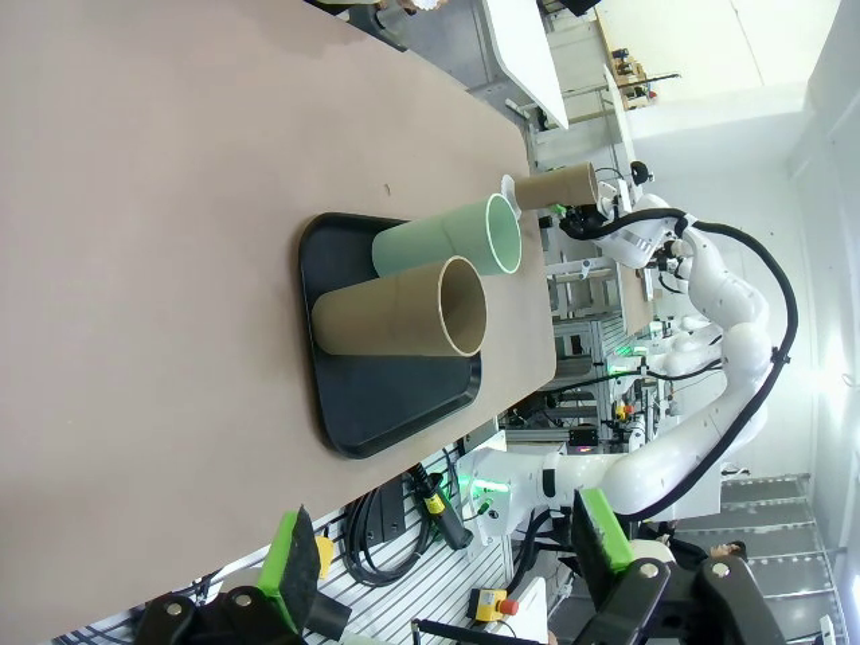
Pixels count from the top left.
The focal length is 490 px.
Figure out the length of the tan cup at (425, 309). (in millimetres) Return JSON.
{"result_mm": 167}
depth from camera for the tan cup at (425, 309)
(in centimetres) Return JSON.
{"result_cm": 38.7}
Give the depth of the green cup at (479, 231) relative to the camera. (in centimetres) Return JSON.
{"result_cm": 47.7}
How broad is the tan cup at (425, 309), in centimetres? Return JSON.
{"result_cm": 7.2}
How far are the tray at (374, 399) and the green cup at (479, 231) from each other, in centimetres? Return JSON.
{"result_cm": 22.2}
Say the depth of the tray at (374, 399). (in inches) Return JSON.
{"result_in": 21.6}
